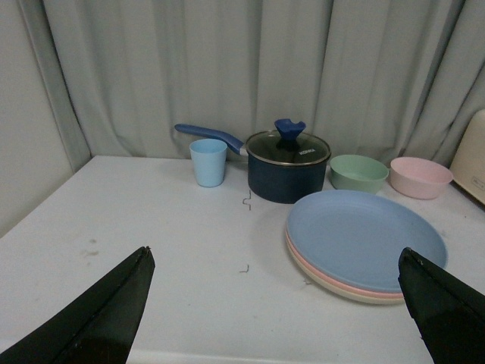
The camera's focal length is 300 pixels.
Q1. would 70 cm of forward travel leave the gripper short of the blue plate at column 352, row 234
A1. No.

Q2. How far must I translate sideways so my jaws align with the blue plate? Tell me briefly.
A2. Close to 17.1 cm to the right.

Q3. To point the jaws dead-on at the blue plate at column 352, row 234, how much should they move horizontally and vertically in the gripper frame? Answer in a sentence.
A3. Move the gripper 17.1 cm to the right and 24.2 cm down.

